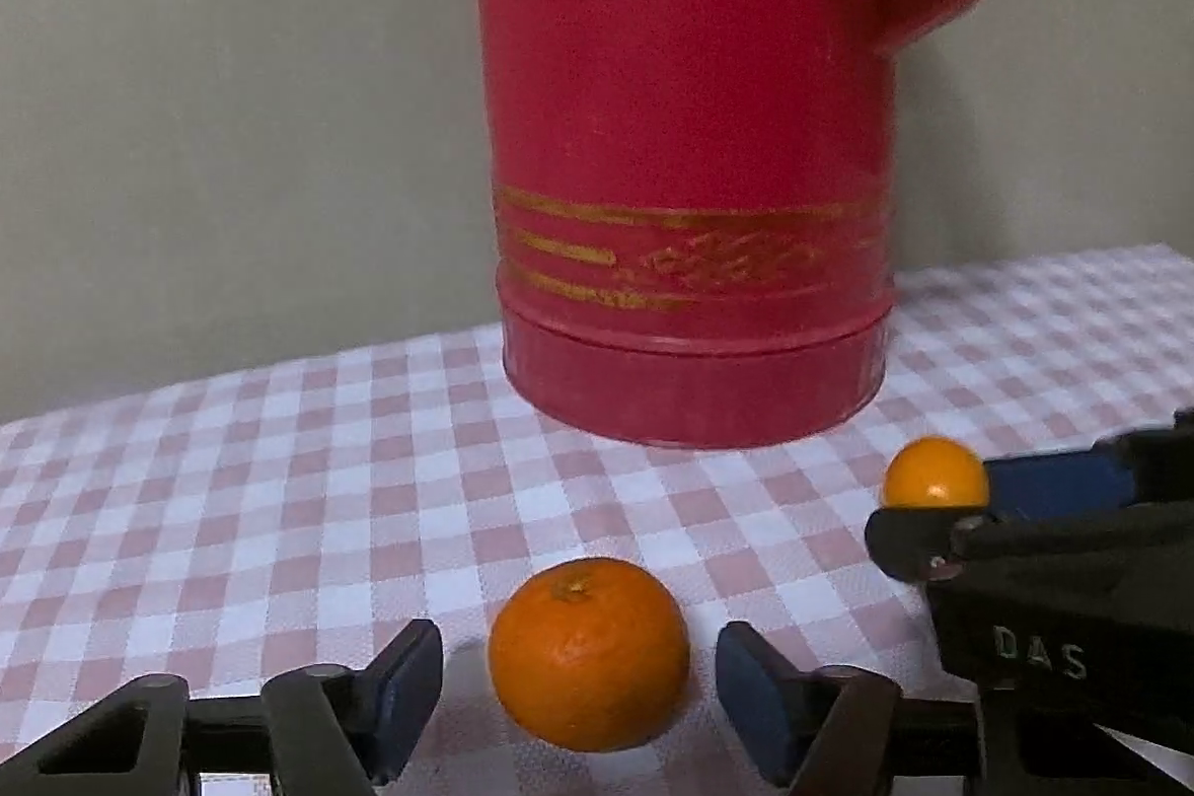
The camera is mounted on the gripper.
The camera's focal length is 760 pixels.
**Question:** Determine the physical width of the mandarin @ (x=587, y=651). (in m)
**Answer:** Around 0.041m

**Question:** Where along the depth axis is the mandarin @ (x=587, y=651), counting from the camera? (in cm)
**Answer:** Around 14.1cm

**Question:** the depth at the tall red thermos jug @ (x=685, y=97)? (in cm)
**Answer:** Around 19.2cm

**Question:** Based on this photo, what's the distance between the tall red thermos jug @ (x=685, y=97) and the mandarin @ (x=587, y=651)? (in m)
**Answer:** Around 0.147m

